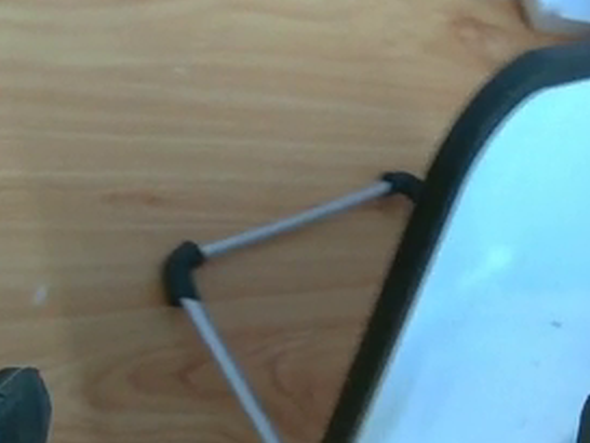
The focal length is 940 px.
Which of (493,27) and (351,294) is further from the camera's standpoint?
(493,27)

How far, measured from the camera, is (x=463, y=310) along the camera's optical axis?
0.583ft

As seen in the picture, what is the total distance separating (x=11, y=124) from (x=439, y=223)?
210 millimetres

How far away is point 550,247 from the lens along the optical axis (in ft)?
0.65

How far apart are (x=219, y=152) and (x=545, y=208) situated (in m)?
0.21

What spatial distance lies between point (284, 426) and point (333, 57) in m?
0.20

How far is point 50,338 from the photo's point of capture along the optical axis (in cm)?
29.4

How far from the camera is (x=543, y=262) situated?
20.1 cm

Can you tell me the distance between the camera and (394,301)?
0.16m

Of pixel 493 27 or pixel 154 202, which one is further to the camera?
pixel 493 27

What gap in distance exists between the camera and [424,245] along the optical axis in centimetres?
15.1

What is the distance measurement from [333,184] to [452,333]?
23.8 cm

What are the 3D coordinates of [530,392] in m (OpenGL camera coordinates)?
(0.067, -0.049, -0.261)

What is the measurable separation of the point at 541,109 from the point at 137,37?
251 millimetres

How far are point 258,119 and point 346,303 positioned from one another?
0.283ft

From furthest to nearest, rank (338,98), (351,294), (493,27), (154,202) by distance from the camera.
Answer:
(493,27)
(338,98)
(351,294)
(154,202)

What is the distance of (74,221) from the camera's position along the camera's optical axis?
1.046 ft

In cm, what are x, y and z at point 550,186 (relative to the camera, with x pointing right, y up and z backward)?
(4.9, 0.6, -17.8)

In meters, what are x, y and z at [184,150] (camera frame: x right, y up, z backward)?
(-0.043, 0.027, -0.366)

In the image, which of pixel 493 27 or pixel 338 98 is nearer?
pixel 338 98

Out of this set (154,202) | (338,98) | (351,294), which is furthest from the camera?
(338,98)

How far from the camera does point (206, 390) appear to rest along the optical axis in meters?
0.32

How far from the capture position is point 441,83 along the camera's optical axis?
0.51 meters
